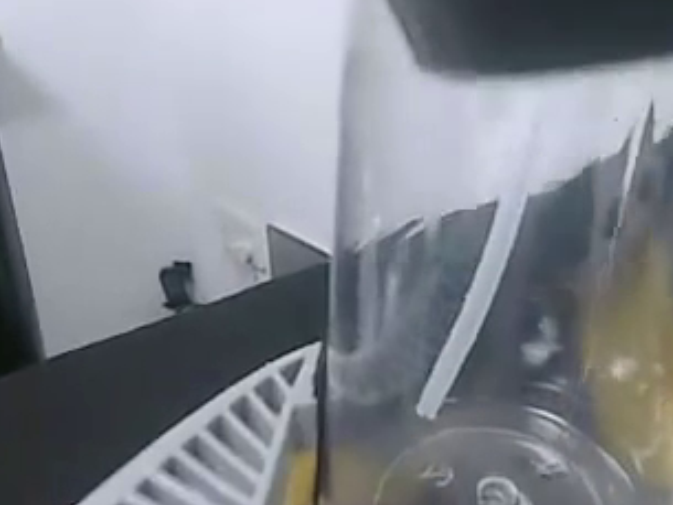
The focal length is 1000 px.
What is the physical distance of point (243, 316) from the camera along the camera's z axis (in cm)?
53.0

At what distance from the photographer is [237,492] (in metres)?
0.102

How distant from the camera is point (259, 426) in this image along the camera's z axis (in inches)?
4.38

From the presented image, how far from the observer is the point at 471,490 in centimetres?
11.1

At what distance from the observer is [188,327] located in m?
0.523

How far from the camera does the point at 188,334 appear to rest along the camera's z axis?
1.699ft

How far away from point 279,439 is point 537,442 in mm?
28

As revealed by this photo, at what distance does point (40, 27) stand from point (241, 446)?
1439 mm

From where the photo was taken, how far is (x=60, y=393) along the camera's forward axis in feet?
1.567

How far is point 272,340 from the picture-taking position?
0.502m

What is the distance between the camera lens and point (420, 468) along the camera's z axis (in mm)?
112

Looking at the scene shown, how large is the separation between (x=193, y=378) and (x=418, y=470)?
37.5 centimetres

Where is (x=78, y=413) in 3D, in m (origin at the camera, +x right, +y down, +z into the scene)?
(-0.112, 0.070, 0.462)

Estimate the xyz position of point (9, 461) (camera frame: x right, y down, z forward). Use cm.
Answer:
(-13.1, 8.4, 43.2)

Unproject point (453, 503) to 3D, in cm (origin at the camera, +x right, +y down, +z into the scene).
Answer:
(1.3, 2.8, 11.1)
